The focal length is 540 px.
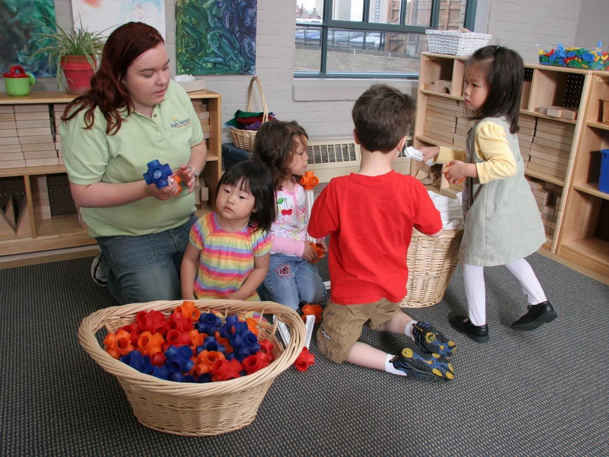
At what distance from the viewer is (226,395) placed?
1.39 meters

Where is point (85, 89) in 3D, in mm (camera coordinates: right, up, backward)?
(-1057, 670, -2590)

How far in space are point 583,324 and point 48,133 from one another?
8.49 ft

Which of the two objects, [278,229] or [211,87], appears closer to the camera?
[278,229]

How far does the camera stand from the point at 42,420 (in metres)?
1.59

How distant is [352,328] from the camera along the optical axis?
1.86 m

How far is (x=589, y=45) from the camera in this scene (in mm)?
4426

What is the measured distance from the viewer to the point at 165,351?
1.48 m

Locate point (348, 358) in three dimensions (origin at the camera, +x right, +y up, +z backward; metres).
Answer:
(0.16, -0.46, -1.89)

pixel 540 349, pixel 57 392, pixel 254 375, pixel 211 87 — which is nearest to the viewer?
pixel 254 375

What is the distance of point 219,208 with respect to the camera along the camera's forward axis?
1907 mm

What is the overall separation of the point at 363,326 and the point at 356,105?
89 centimetres

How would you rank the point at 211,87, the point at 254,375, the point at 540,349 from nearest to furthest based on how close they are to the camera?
the point at 254,375 < the point at 540,349 < the point at 211,87

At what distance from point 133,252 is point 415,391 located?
113 cm

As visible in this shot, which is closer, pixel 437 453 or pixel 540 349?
pixel 437 453

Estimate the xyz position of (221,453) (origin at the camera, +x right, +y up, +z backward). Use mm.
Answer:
(-231, -628, -1499)

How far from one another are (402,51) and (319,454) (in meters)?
4.34

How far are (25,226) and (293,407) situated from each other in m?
1.81

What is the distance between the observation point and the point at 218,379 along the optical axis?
1459 mm

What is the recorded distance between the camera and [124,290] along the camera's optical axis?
2.01m

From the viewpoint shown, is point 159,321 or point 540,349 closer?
point 159,321

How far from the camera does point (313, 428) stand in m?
1.61

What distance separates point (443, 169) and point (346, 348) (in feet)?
2.43
